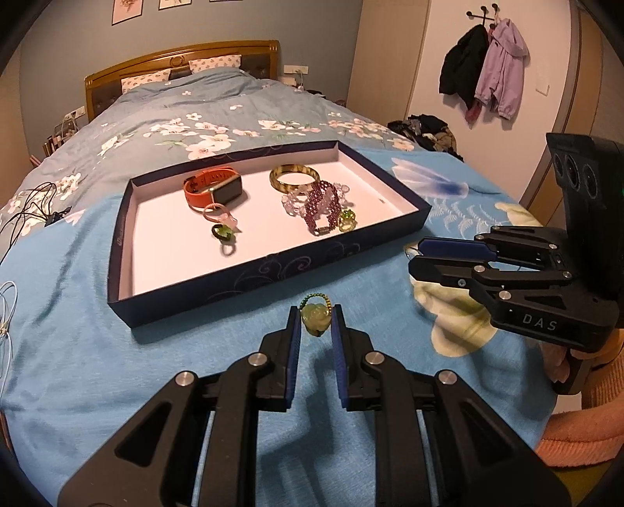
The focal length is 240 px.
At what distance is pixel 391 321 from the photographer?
167mm

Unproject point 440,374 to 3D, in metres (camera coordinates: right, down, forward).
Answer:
(0.043, 0.042, 0.066)

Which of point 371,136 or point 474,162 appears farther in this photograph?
point 474,162

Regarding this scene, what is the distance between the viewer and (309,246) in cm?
16.9

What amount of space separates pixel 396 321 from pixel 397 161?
31.2cm

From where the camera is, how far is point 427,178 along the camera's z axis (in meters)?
0.36

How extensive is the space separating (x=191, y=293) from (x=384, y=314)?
5.41 inches

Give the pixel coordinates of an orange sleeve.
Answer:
(585,429)

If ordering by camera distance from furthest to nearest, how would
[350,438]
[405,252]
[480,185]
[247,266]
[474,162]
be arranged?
[474,162] > [480,185] > [405,252] > [247,266] > [350,438]

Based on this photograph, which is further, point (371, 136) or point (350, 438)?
point (371, 136)

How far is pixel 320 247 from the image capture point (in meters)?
0.18

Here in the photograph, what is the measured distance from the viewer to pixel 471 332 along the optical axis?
16.2 cm

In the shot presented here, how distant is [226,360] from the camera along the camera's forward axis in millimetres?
132

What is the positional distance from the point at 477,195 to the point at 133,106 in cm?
173.3

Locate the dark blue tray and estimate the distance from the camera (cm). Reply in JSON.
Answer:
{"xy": [269, 269], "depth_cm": 16.5}

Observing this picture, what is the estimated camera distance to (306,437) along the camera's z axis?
0.343ft

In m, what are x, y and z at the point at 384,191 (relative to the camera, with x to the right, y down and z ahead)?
(0.088, -0.075, 0.286)

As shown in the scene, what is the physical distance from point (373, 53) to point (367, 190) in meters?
2.38

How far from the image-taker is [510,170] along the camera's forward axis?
1088 mm

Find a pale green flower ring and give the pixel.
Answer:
(315, 319)
